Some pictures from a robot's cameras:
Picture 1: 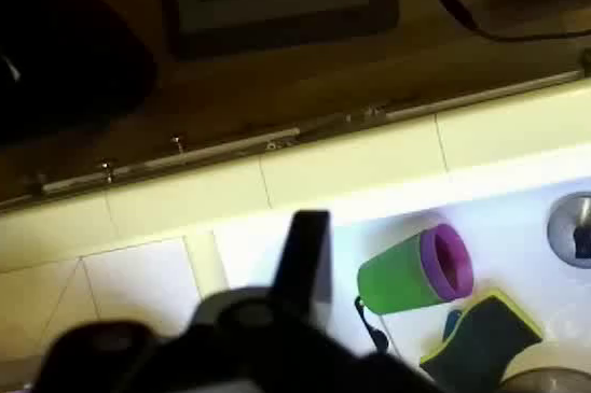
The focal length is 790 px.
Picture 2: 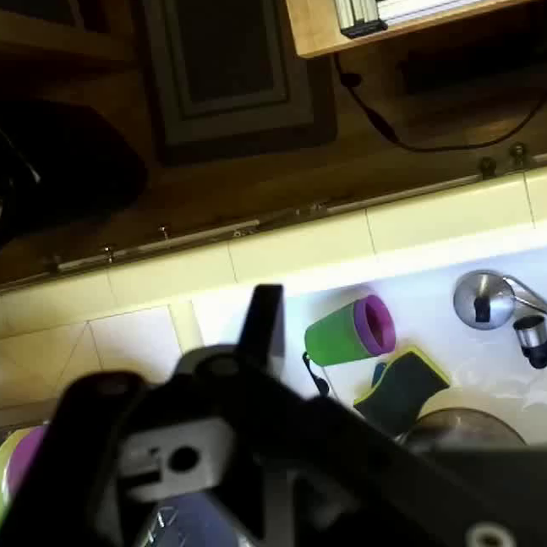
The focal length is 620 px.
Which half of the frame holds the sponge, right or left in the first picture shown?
right

